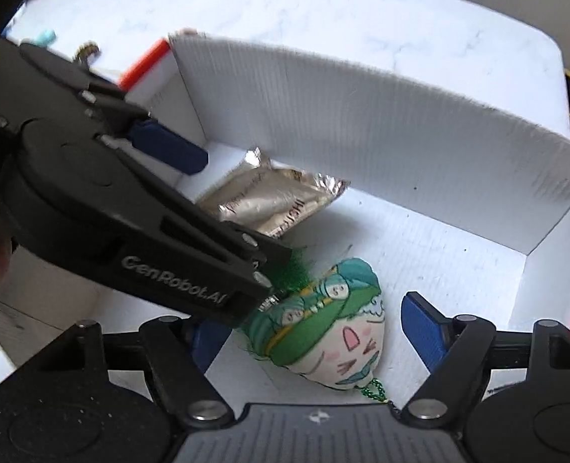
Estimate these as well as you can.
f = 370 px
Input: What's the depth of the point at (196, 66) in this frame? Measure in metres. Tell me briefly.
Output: 0.237 meters, roughly.
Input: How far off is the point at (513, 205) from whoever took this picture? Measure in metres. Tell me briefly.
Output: Estimated at 0.193 meters.
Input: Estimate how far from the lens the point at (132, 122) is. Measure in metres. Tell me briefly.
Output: Its depth is about 0.174 meters.
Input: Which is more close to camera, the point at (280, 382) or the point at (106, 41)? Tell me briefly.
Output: The closer one is the point at (280, 382).
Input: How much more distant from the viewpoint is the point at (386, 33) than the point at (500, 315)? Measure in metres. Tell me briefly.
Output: Around 0.143 meters, I think.
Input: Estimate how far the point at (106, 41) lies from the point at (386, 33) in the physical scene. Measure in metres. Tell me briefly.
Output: Around 0.386 meters, point to point.
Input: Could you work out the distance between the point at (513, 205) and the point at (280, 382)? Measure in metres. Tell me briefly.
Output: It's about 0.176 meters.
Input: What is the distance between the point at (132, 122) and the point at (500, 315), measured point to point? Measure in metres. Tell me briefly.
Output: Approximately 0.244 meters.
